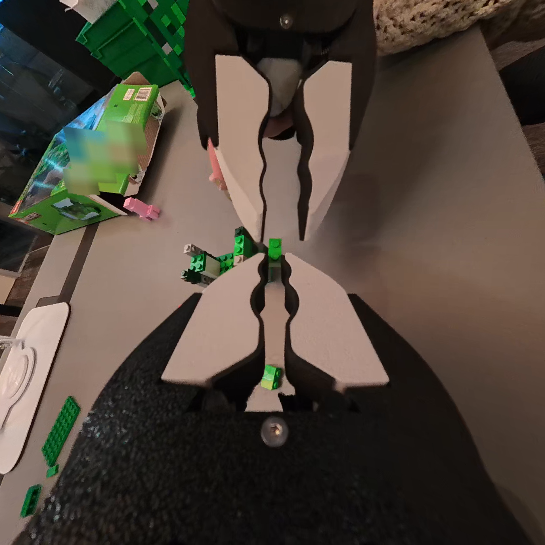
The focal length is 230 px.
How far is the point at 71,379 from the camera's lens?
0.303 metres

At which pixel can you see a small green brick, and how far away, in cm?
[274,249], 13.9 cm

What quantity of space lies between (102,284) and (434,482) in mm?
420

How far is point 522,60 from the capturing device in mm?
272

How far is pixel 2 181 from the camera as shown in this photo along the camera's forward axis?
8.775 ft

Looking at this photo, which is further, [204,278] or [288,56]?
[204,278]

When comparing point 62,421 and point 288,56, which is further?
point 62,421

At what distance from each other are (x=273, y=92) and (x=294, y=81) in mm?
14

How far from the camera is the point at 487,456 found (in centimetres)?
11.4

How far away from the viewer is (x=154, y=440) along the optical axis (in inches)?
1.89

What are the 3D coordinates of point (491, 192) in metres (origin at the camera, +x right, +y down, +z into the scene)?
(0.145, -0.053, 0.152)

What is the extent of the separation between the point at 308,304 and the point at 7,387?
0.530 meters

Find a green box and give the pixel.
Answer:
(88,176)

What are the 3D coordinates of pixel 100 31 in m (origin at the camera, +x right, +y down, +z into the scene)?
(-0.320, -0.447, 0.424)

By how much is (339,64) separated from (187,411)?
0.533ft

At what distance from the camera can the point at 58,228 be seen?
0.472m

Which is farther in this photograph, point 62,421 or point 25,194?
point 25,194

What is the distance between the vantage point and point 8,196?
2713mm

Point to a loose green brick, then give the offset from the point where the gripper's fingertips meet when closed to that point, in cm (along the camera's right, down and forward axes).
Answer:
(271, 380), offset (-0.2, 8.9, 2.6)

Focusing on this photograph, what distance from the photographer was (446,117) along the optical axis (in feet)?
0.601
